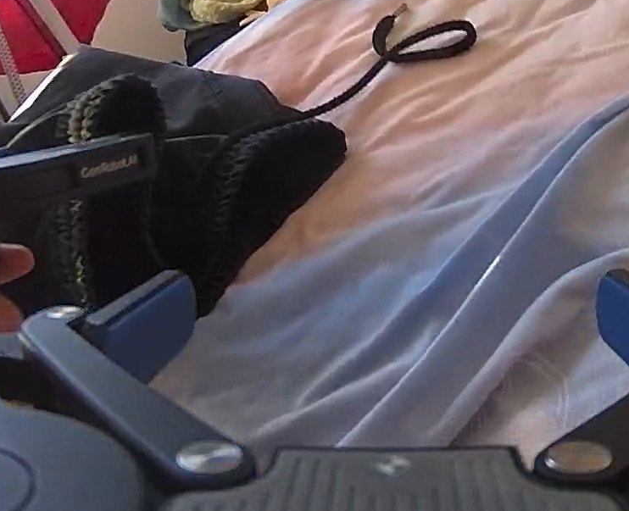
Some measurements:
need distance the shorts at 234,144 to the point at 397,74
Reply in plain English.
It comes to 137 millimetres.

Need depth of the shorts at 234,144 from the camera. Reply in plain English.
Around 412 millimetres.

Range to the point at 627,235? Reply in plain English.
It's about 252 millimetres away.

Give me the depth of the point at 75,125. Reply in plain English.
I'd estimate 358 millimetres.

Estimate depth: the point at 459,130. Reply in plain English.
Roughly 377 millimetres.

